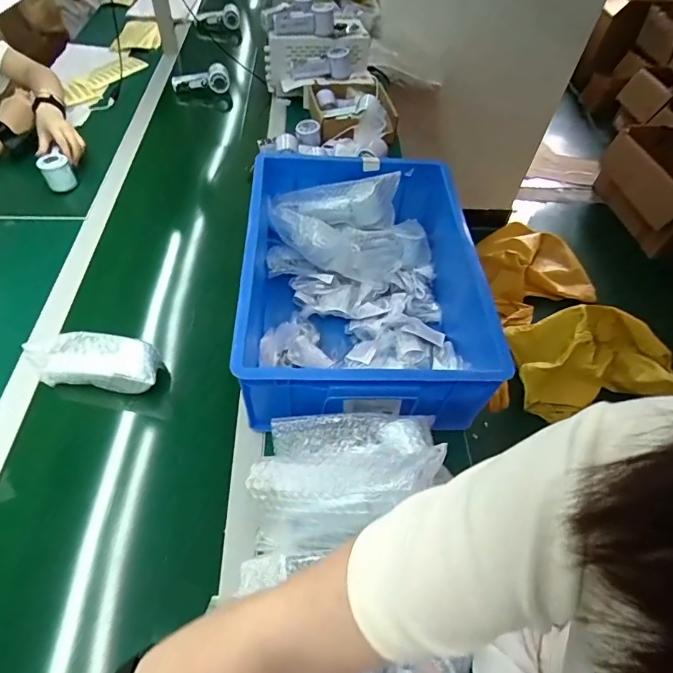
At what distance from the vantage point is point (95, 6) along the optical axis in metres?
1.607

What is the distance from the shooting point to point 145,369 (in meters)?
0.630

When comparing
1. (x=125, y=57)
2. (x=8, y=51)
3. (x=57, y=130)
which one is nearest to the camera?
(x=57, y=130)

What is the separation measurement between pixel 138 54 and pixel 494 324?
4.580ft

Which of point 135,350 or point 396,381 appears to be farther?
point 135,350

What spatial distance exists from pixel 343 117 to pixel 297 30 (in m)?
0.265

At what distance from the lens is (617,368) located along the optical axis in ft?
5.090

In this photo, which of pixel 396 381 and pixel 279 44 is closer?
pixel 396 381

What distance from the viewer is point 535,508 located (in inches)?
7.34

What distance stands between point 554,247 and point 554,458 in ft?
6.678

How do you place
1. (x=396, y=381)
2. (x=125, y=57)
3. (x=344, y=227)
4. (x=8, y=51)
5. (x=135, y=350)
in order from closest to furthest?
(x=396, y=381)
(x=135, y=350)
(x=344, y=227)
(x=8, y=51)
(x=125, y=57)

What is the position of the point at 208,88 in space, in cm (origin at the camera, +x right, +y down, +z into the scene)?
(-35.8, -69.4, 123.7)

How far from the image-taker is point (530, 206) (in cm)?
224.5

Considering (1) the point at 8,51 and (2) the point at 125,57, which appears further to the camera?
(2) the point at 125,57

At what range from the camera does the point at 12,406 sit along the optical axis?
626mm

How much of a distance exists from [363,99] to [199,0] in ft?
3.335

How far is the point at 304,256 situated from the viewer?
2.549ft

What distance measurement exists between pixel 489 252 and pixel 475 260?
51.45 inches

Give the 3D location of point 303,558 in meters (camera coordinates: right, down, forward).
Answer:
(-0.033, 0.225, 0.447)

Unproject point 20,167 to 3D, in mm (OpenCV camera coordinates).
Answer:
(-717, -384, 1001)

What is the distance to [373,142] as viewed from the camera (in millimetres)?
993

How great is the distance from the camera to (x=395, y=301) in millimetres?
751

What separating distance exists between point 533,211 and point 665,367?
1070 millimetres
